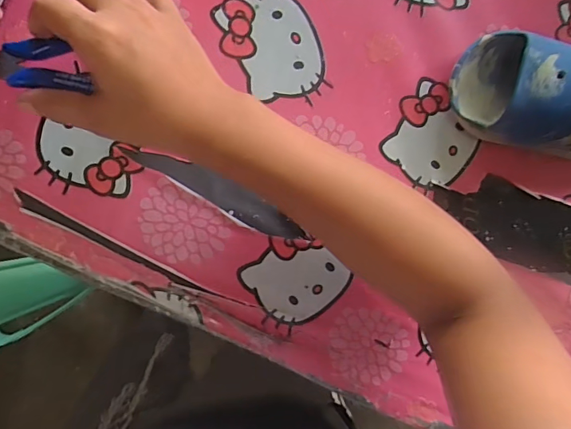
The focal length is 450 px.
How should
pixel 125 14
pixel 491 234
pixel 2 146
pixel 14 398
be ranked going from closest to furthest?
1. pixel 125 14
2. pixel 2 146
3. pixel 491 234
4. pixel 14 398

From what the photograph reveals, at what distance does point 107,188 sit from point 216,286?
106mm

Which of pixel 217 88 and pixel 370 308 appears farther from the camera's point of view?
pixel 370 308

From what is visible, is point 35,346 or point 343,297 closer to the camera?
point 343,297

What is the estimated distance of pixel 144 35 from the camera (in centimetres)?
24.2

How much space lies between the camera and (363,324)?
0.356 m

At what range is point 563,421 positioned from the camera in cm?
20.0

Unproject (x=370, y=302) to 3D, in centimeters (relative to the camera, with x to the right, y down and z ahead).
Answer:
(6.8, 7.0, 35.6)

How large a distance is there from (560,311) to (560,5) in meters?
0.260

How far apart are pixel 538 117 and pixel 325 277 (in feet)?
0.652

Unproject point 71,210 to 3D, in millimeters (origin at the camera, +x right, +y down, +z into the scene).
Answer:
(-152, -3, 326)

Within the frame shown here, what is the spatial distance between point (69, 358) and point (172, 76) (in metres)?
1.106

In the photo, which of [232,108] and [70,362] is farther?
[70,362]

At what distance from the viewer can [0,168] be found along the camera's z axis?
1.051 feet

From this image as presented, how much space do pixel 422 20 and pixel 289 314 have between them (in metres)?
0.256

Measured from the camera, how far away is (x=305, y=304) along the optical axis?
0.350 metres

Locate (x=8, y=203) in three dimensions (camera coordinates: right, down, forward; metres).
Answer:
(-0.192, -0.007, 0.320)

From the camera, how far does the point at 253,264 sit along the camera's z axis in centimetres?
34.5

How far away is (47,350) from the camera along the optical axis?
114.1cm

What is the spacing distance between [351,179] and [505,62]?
0.181 metres

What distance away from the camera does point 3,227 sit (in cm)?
32.1

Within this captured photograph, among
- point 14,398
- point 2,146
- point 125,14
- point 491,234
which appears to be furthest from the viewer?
point 14,398

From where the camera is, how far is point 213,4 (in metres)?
0.336
